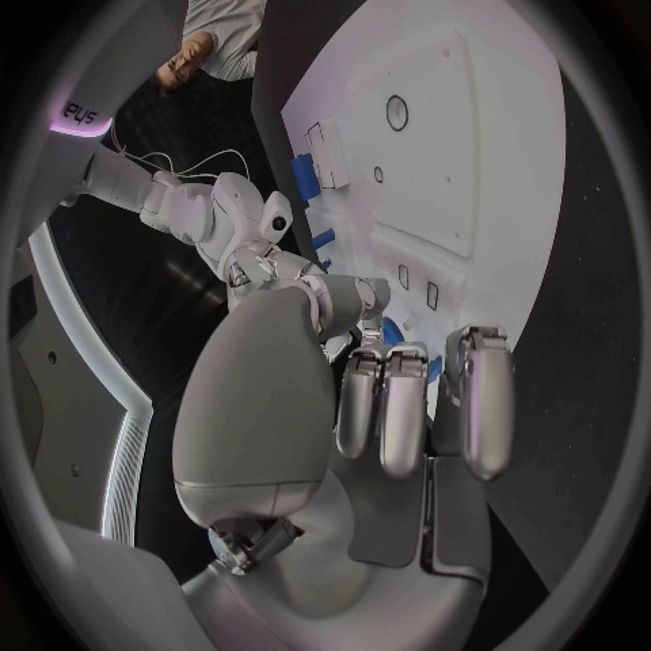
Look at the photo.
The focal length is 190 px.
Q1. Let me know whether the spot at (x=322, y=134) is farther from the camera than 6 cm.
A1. Yes

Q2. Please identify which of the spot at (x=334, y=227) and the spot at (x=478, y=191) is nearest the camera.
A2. The spot at (x=478, y=191)

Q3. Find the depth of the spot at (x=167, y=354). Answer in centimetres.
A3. 97.6 cm

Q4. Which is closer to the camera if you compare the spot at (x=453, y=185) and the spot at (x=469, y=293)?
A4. The spot at (x=453, y=185)

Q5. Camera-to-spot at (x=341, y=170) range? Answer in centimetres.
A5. 18.3 cm

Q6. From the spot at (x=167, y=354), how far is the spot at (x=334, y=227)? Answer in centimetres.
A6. 135.6 cm

